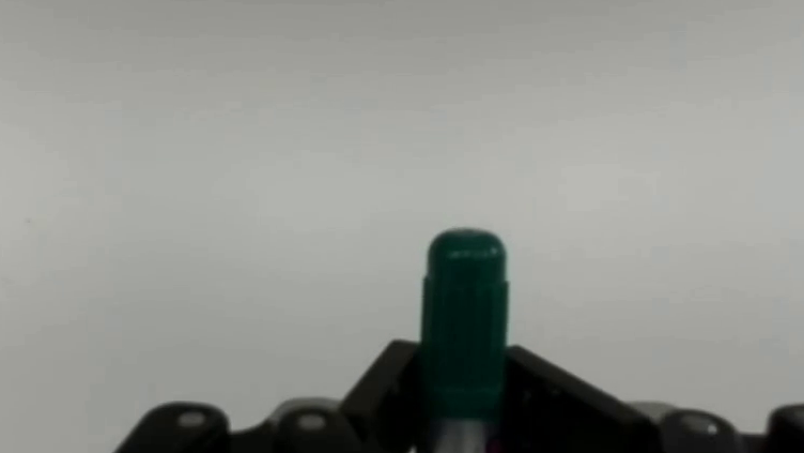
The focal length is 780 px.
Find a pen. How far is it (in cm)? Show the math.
Position in the image: (464, 280)
Opposite edges: (423, 388), (502, 392)
Apparent size = √((502 - 423)² + (392 - 388)²) = 79 px
True size ≈ 1.5 cm
Distance from the camera = focal length · true size / apparent size = 780 · 1.5 / 79 = 14.8 cm
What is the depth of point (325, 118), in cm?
29.7
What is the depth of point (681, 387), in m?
0.27
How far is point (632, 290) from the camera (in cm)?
27.8
